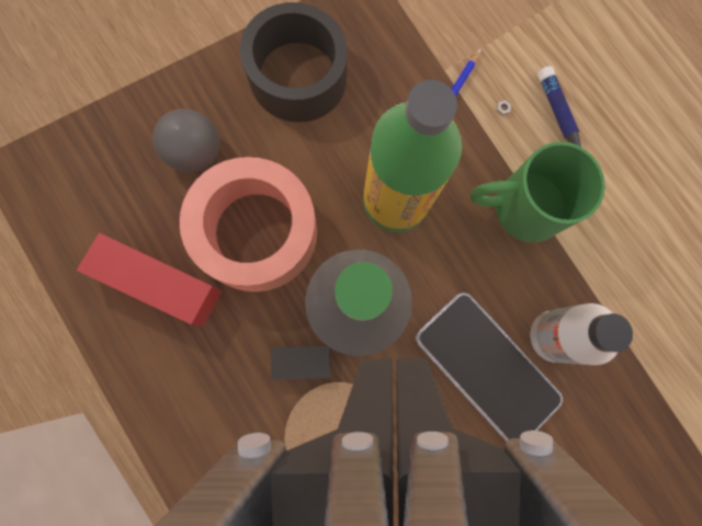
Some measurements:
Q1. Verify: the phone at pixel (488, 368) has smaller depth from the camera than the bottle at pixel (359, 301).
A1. no

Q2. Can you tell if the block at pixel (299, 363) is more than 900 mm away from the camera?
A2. no

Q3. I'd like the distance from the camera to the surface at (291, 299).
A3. about 486 mm

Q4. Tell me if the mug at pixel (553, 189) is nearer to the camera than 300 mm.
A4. no

